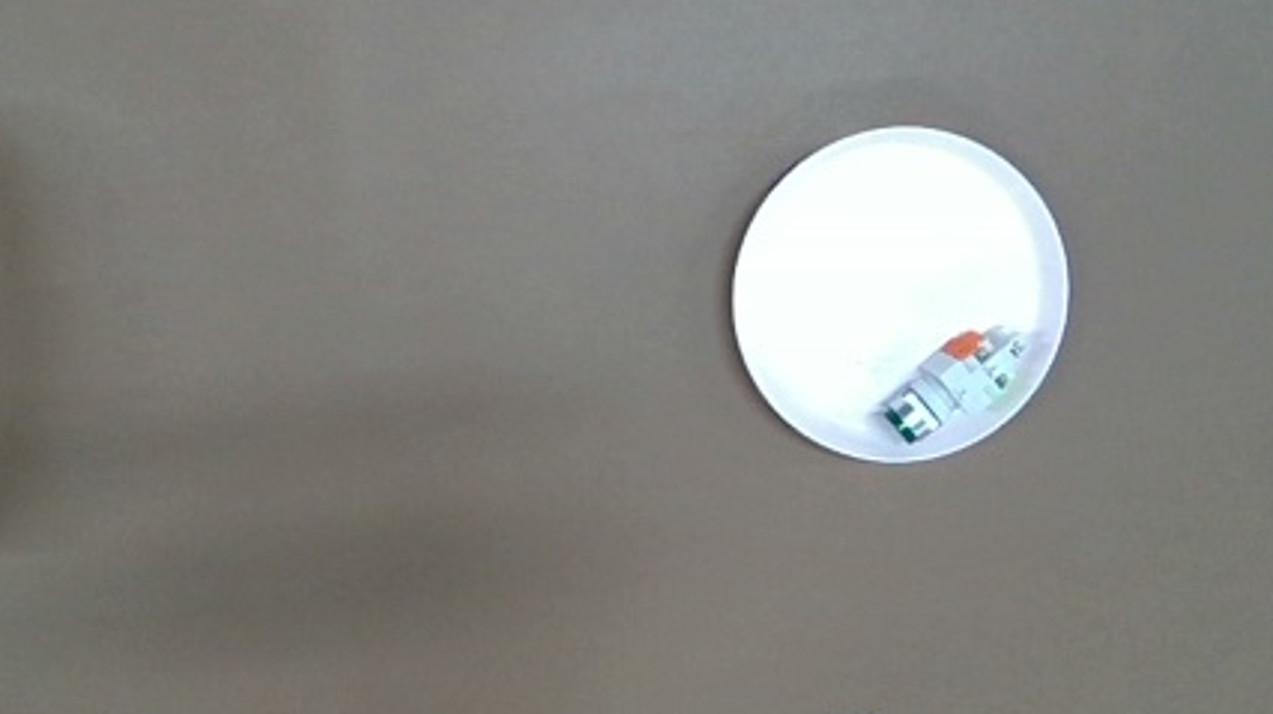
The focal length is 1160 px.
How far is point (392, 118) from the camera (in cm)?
64.0
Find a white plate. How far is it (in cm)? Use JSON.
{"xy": [900, 240], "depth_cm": 64.2}
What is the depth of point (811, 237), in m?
0.642
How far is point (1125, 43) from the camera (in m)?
0.635
